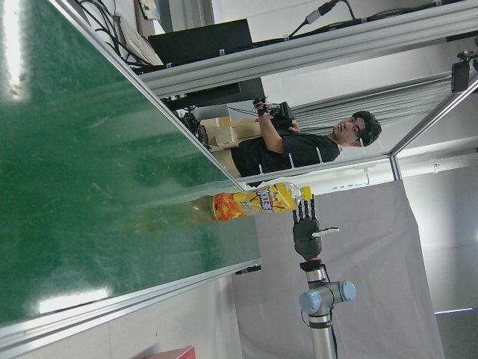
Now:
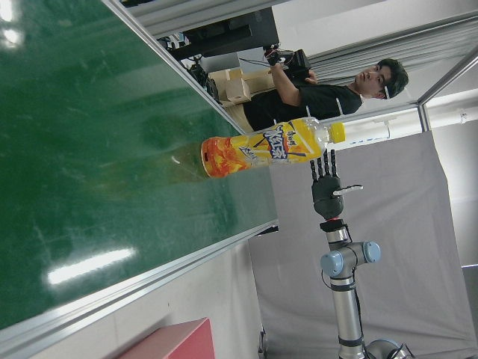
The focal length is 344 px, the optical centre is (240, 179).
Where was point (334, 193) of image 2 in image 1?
[313, 234]
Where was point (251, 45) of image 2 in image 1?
[240, 98]
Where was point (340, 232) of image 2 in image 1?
[318, 271]
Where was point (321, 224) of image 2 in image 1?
[301, 264]
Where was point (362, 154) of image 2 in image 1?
[340, 199]
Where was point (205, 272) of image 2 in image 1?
[190, 307]
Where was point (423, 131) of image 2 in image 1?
[394, 179]
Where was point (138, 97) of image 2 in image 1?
[153, 151]
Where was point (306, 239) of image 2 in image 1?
[287, 279]
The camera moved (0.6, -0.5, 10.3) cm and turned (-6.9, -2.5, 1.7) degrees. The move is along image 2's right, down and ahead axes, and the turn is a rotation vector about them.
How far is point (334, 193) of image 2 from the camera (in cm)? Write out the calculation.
In image 1: (313, 234)
Lens distortion: small
Corrected for the turn = (313, 234) rotated by (6.9, 2.5, -1.7) degrees = (329, 190)
Shift in x = 329 − 334 = -5 px, too small to triangulate
Depth ≈ 126.6 cm
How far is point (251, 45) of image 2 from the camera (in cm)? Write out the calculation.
In image 1: (240, 98)
Lens distortion: small
Corrected for the turn = (240, 98) rotated by (6.9, 2.5, -1.7) degrees = (252, 52)
Shift in y = 52 − 45 = 7 px, too small to triangulate
Depth ≈ 131.0 cm
